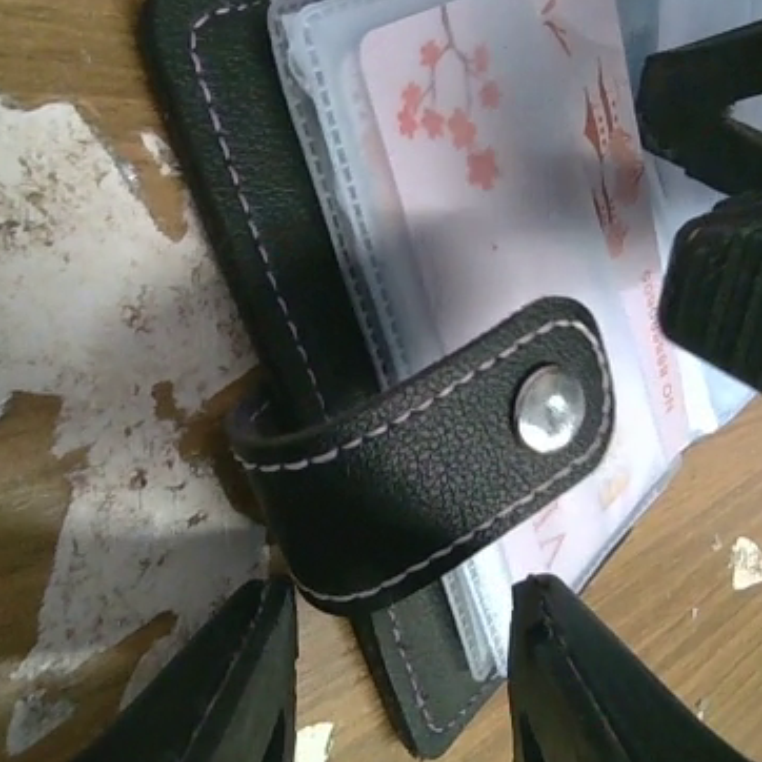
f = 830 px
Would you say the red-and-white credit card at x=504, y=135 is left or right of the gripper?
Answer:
Right
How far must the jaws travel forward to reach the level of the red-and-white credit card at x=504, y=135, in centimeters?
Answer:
Roughly 3.7 centimeters
